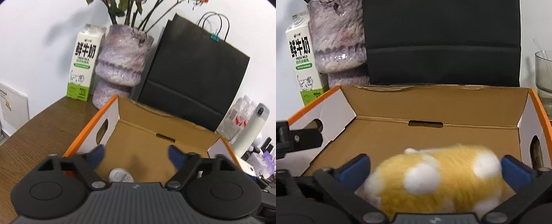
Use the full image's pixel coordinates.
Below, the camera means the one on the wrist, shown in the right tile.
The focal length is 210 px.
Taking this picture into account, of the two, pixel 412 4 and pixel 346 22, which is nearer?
pixel 412 4

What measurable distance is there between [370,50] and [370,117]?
0.122 meters

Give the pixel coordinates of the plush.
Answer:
(436,181)

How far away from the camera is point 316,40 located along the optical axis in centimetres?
35.7

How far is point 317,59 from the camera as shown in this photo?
380 mm

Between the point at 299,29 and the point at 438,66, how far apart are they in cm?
32.4

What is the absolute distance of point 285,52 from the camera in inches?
22.51

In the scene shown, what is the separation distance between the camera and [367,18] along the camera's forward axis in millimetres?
325

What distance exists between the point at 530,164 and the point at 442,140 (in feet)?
0.449

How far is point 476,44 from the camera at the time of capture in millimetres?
286

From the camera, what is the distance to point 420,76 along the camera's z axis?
343 mm

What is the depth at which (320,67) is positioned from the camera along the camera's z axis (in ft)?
1.245

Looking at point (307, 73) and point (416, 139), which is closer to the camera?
point (416, 139)

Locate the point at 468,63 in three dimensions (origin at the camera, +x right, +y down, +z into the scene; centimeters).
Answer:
(8.1, -7.4, 30.4)

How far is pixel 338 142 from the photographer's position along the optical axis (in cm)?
33.7

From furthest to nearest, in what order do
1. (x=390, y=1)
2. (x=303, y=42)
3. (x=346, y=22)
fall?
(x=303, y=42)
(x=346, y=22)
(x=390, y=1)

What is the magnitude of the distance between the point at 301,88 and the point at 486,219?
513 millimetres

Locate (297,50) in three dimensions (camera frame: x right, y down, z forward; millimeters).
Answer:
(-273, -138, 415)

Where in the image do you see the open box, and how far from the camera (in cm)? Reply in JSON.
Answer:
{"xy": [436, 109], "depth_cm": 33.5}
